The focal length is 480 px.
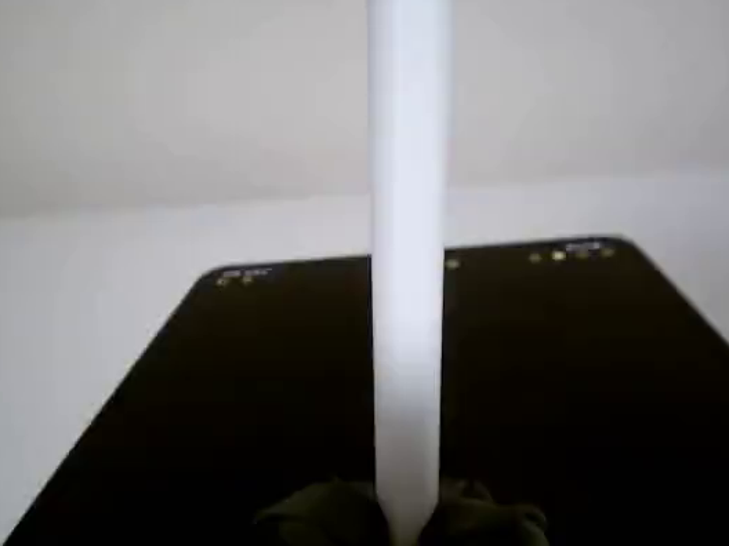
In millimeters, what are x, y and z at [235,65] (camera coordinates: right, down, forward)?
(-93, -149, 349)

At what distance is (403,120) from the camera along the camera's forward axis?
0.223 feet

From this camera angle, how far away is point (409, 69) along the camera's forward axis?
0.066 metres

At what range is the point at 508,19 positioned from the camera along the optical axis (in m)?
0.339

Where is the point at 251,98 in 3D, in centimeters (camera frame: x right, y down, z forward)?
(-8.3, -12.8, 35.6)

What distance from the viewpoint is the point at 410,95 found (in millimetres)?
67

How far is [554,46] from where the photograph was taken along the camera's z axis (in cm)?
34.4

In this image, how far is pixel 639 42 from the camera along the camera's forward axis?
341mm

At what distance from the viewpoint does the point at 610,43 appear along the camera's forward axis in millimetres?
342

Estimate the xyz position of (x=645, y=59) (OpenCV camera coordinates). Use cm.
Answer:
(18.7, -14.2, 34.4)

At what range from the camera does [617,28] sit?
0.338 meters

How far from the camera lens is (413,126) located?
6.8 cm
